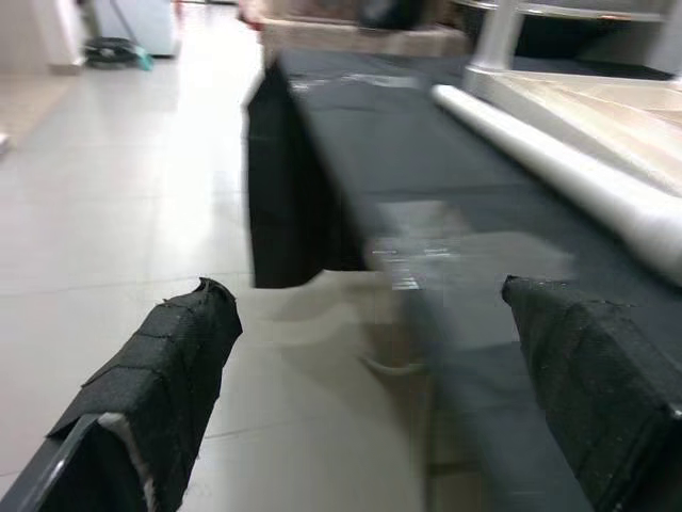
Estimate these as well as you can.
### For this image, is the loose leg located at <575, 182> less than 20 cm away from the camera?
No

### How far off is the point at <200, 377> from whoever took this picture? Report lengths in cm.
Around 8.2 cm

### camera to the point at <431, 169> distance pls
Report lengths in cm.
Around 40.9 cm

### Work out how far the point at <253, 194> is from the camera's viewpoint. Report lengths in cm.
Around 92.7 cm

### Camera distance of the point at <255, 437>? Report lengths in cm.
Around 88.1 cm

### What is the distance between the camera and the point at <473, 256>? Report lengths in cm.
Around 29.5 cm

